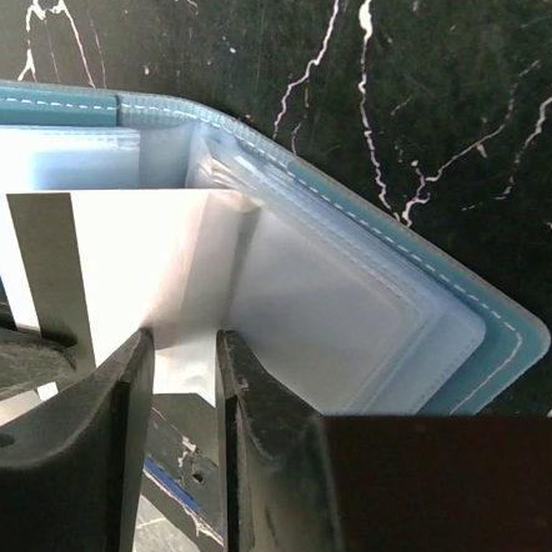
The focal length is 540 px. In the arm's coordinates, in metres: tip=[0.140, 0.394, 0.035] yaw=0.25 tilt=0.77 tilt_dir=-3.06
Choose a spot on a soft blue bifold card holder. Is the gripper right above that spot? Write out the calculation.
Soft blue bifold card holder: at (339, 276)
Spot straight below the gripper: (186, 336)
Error right in the picture ≈ 0.036 m
Error up in the picture ≈ 0.038 m
Picture right, in the arm's axes = (cos(yaw), sin(yaw)) = (cos(0.25), sin(0.25)) = (0.969, 0.247)
Picture up, in the arm's axes = (-sin(yaw), cos(yaw)) = (-0.247, 0.969)
Move = error right × picture right + error up × picture up = 0.036 × (0.969, 0.247) + 0.038 × (-0.247, 0.969) = (0.025, 0.046) m
New position = tip + move = (0.140, 0.394) + (0.025, 0.046) = (0.165, 0.440) m
Distance to move = √(0.025² + 0.046²) = 0.052 m
Lined up (within 0.02 m)? 0.052 ≥ 0.02, so no
